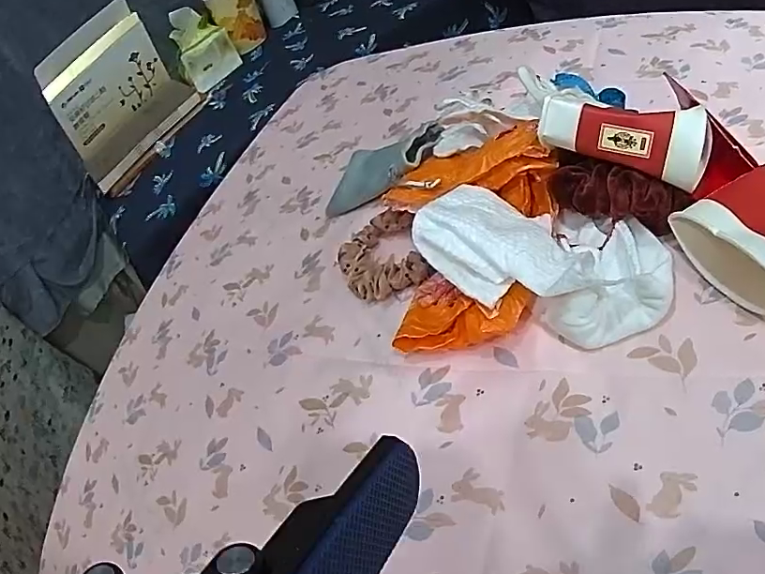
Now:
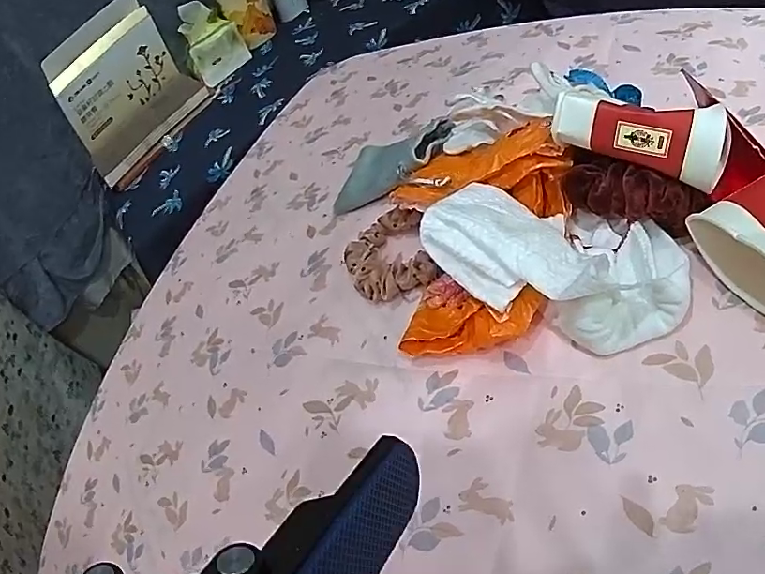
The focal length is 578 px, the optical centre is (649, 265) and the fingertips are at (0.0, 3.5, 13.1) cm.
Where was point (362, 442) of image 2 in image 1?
[358, 437]
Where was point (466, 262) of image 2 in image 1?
[457, 260]
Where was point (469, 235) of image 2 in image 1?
[459, 235]
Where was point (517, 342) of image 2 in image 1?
[506, 338]
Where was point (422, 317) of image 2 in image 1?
[414, 315]
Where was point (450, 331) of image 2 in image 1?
[441, 328]
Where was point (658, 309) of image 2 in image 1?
[642, 304]
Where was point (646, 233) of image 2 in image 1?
[630, 231]
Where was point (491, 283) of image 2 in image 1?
[481, 281]
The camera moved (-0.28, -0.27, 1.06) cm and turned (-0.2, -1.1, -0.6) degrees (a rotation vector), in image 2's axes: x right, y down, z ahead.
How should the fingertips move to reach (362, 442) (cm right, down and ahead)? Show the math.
Match in image 1: (358, 437)
Lens distortion: large, but it has little effect on this depth
Corrected for the turn = (358, 437) rotated by (0.2, 1.1, 0.6) degrees = (370, 430)
Parallax in y = 430 − 442 = -12 px
Pixels from centre = 430 − 265 = 165 px
Depth = (focal length × move down − pixels from centre × move ahead) / parallax = (578 × (-0.27) − 165 × 1.06) / (-12) = (-156.06 − 174.9) / (-12) = -330.96 / (-12) = 27.6 cm
Right of the camera ≈ -15.6 cm
Down from the camera ≈ 9.6 cm
Offset = (right, down, depth) − fingertips = (-15.6, 9.6, 27.6) − (0.0, 3.5, 13.1) = (-15.6, 6.1, 14.5) cm
If I closed now, would that point be between the fingertips? no
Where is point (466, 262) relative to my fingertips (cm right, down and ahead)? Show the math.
Match in image 1: (457, 260)
Lens distortion: small
Corrected for the turn = (457, 260) rotated by (0.2, 1.1, 0.6) degrees = (469, 256)
Parallax in y = 256 − 262 = -6 px, too small to triangulate
Depth by eye ≈ 27.4 cm
Right of the camera ≈ -9.0 cm
Down from the camera ≈ -0.2 cm
Offset = (right, down, depth) − fingertips = (-9.0, -0.2, 27.4) − (0.0, 3.5, 13.1) = (-9.0, -3.7, 14.3) cm
If I closed now, would that point be between the fingertips? no
